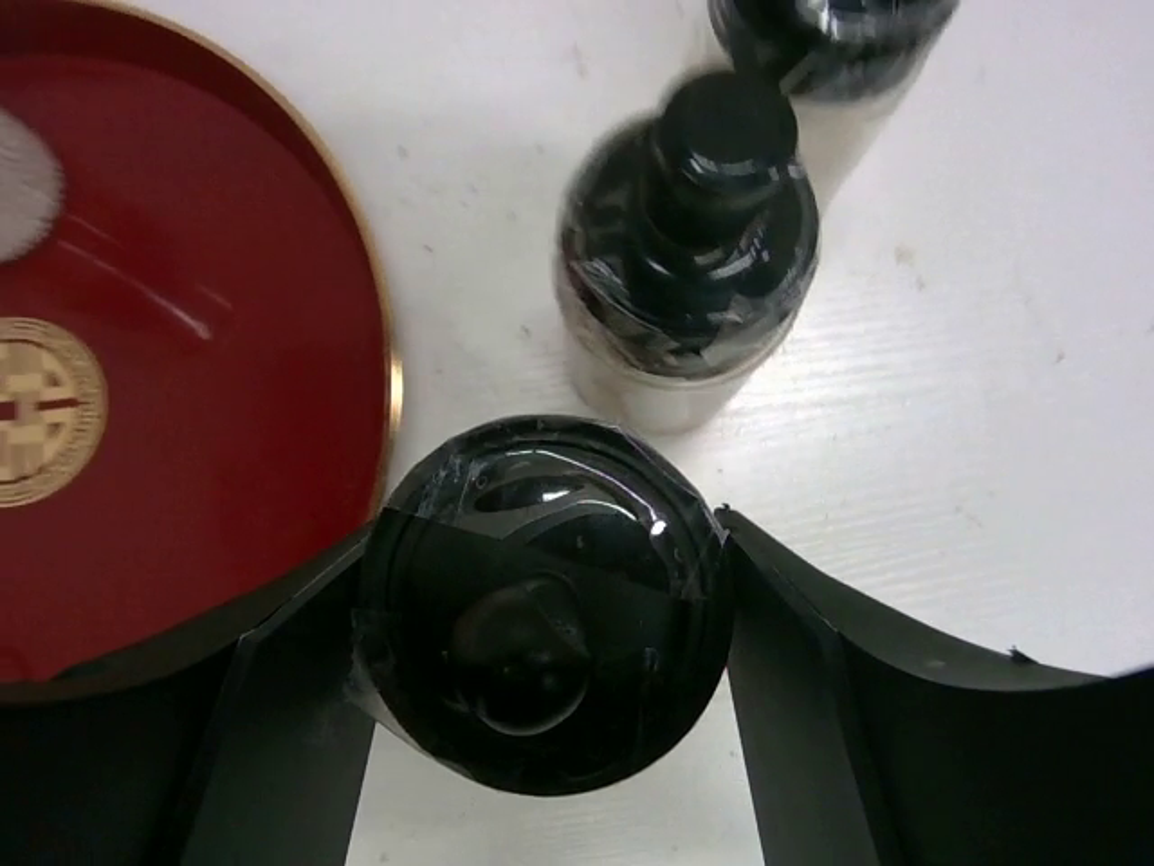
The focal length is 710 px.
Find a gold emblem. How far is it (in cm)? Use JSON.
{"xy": [54, 397], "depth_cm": 25.7}
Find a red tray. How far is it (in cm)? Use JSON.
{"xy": [202, 374], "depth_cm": 25.7}
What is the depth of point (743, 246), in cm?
14.2
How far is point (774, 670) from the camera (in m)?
0.097
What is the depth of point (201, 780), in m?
0.070
